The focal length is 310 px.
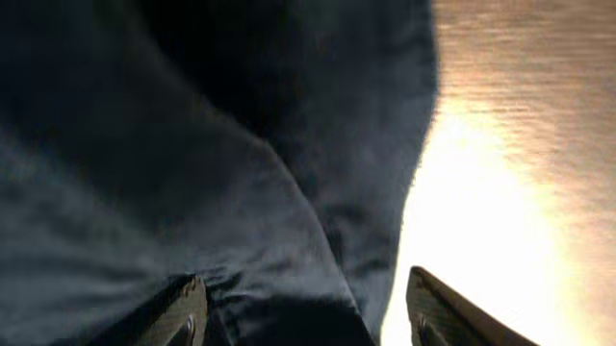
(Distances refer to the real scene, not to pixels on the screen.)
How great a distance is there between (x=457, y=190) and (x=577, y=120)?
0.038 metres

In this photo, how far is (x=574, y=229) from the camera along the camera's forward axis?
11.5 centimetres

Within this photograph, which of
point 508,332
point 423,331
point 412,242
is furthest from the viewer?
point 412,242

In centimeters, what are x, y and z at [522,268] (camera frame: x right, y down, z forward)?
(8.6, 3.8, 12.5)

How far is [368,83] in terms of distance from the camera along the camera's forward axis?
0.263 feet

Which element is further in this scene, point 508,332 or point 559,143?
point 559,143

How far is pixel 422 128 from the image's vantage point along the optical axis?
0.283 feet

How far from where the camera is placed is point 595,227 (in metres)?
0.115

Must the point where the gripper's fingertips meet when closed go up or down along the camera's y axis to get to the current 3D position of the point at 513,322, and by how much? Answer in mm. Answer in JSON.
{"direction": "down", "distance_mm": 37}

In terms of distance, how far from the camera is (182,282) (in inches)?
3.21

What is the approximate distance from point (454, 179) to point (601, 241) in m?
0.077

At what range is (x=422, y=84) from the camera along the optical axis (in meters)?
0.080

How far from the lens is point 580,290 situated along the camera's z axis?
5.44 inches

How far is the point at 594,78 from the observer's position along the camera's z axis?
0.083m

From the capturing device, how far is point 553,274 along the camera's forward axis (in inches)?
5.08

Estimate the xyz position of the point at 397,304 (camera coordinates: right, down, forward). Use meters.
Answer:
(0.037, 0.054, 0.128)

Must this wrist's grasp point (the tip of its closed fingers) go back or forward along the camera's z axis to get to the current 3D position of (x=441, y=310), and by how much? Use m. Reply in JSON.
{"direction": "back", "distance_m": 0.024}

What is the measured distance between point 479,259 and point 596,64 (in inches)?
2.87

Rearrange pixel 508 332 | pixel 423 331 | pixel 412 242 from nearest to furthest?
pixel 508 332 < pixel 423 331 < pixel 412 242

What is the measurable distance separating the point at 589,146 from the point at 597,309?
0.344ft

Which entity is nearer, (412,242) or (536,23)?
(536,23)

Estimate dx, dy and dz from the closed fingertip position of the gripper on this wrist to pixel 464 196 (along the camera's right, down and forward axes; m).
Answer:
(0.051, -0.026, 0.005)

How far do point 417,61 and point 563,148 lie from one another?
0.189 ft

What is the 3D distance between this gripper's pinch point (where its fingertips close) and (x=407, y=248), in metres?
0.040

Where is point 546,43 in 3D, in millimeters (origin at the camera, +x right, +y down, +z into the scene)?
(58, -32, 76)

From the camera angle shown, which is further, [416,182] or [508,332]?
[416,182]
